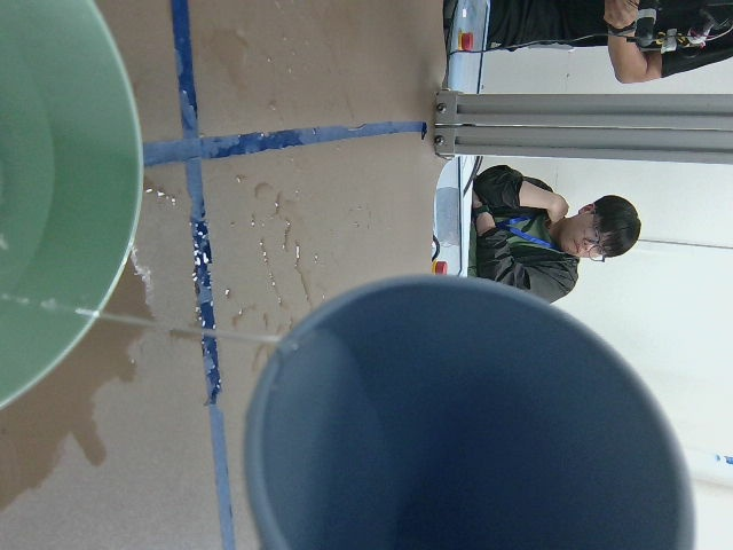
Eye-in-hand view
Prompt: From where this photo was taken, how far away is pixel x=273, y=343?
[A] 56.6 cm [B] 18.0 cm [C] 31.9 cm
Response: C

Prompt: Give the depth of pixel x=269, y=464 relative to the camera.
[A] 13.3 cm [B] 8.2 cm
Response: A

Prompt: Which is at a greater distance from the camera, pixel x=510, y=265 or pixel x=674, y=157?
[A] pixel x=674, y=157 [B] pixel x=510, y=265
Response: B

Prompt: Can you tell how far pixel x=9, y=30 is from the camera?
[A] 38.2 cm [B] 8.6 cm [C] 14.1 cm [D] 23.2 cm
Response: C

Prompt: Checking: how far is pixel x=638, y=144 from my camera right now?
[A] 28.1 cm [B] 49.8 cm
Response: B

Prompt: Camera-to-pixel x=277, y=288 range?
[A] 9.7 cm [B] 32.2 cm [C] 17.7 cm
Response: B

